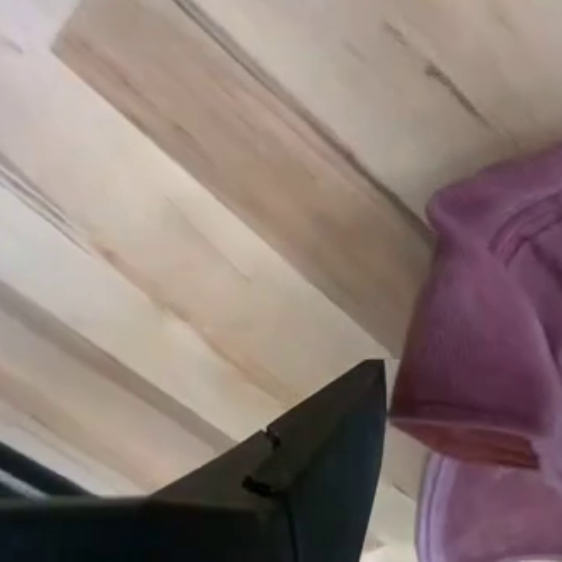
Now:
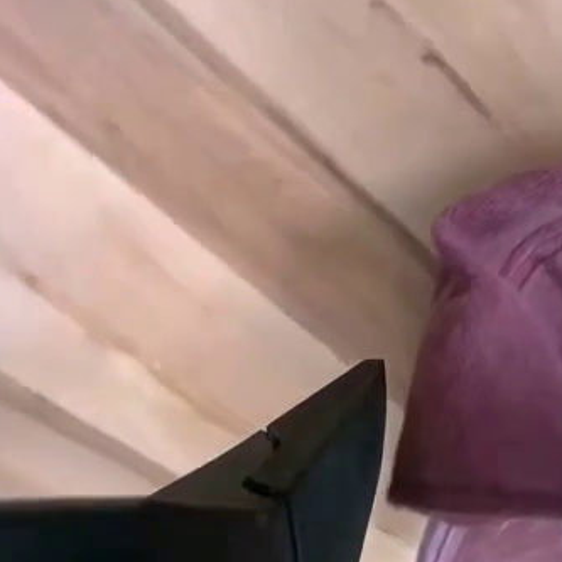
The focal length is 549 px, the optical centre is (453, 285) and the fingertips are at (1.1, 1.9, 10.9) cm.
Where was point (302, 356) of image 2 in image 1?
[325, 321]
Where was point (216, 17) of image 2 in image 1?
[261, 41]
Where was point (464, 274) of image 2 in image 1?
[457, 248]
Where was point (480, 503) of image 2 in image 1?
[468, 433]
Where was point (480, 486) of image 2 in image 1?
[463, 417]
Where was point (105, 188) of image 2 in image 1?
[172, 179]
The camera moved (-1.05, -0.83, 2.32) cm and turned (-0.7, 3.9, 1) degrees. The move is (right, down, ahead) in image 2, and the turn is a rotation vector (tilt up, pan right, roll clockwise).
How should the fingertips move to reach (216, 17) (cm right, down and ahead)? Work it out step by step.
Same point in image 1: (261, 41)
Lens distortion: small
With the camera's turn undone = (261, 41) rotated by (0.7, -3.9, -1) degrees = (212, 30)
Disparity in y = 30 - 17 = 13 px
Pixels from centre = 30 - 285 = -255 px
Depth = (focal length × move down - pixels from centre × move ahead) / disparity = (549 × (-0.83) - (-255) × 2.32) / 13 = (-455.67 - (-591.6)) / 13 = 135.93 / 13 = 10.5 cm
Right of the camera = (x - centre x) × depth / focal length = (216 - 453) × 10.5 / 549 = -4.5 cm
Down from the camera = (y - centre y) × depth / focal length = (17 - 285) × 10.5 / 549 = -5.1 cm
From the fingertips = (right, down, depth) - fingertips = (-4.5, -5.1, 10.5) - (1.1, 1.9, 10.9) = (-5.6, -7.0, -0.4) cm
Between the fingers? no
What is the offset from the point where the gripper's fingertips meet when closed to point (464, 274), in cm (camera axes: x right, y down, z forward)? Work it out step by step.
Same point in image 1: (457, 248)
Lens distortion: small
With the camera's turn undone = (457, 248) rotated by (0.7, -3.9, -1) degrees = (419, 241)
Disparity in x = 419 - 464 = -45 px
Pixels from centre = 419 - 453 = -34 px
Depth = (focal length × move right - pixels from centre × move ahead) / disparity = (549 × (-1.05) - (-34) × 2.32) / (-45) = (-576.45 - (-78.88)) / (-45) = -497.57 / (-45) = 11.1 cm
Right of the camera = (x - centre x) × depth / focal length = (464 - 453) × 11.1 / 549 = 0.2 cm
Down from the camera = (y - centre y) × depth / focal length = (274 - 285) × 11.1 / 549 = -0.2 cm
From the fingertips = (right, down, depth) - fingertips = (0.2, -0.2, 11.1) - (1.1, 1.9, 10.9) = (-0.9, -2.1, 0.2) cm
Between the fingers? no
